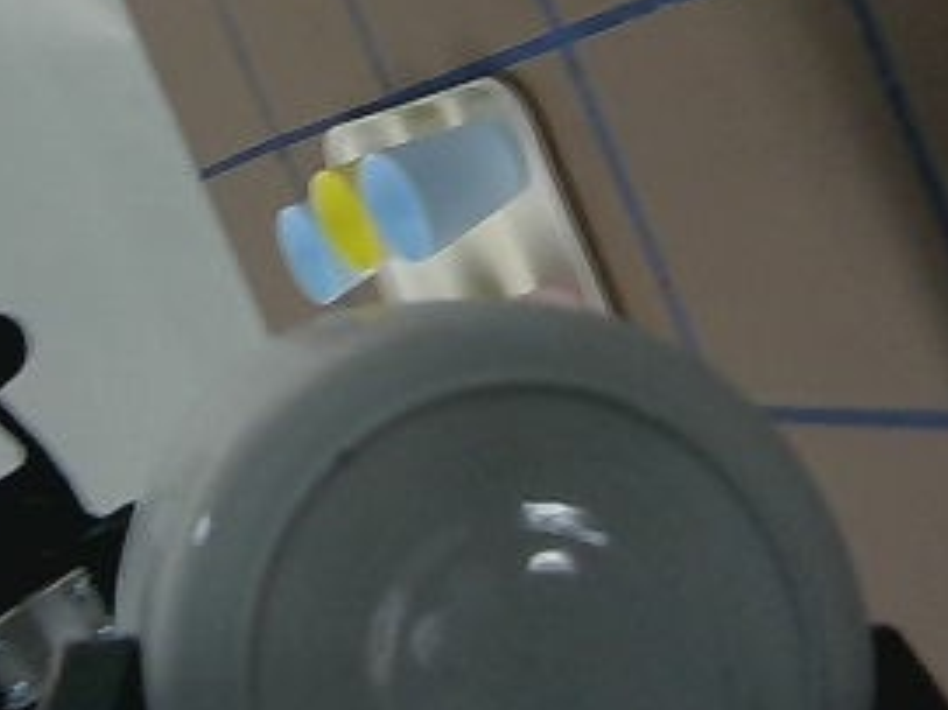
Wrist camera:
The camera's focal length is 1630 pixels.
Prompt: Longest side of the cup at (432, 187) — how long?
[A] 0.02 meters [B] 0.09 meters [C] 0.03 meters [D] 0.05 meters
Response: B

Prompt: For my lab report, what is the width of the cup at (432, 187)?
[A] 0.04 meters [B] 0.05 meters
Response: B

